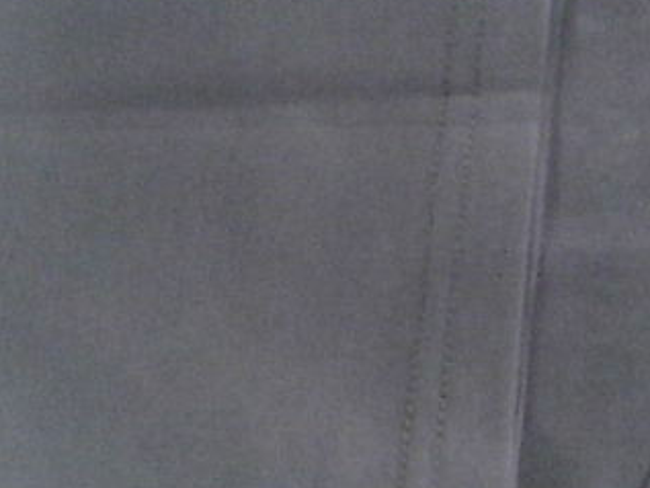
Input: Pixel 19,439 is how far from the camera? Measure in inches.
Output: Estimated at 8.5 in.
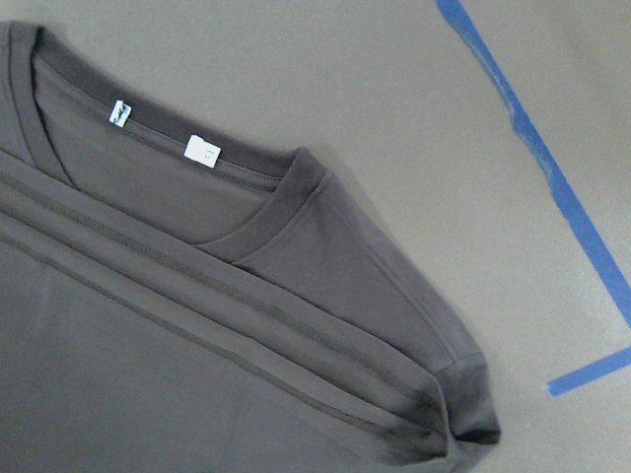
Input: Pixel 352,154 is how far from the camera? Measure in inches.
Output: Estimated at 9.9 in.
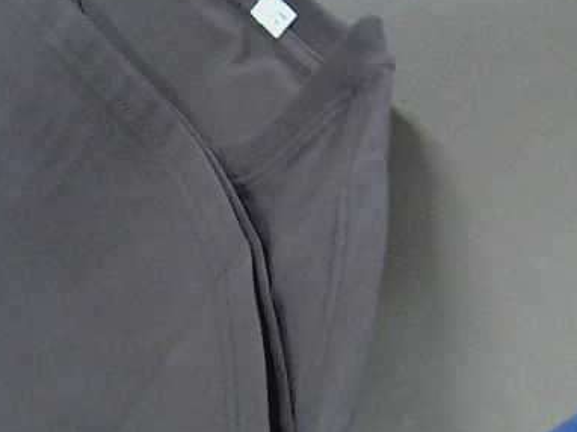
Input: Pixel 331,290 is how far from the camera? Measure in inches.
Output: Estimated at 9.6 in.
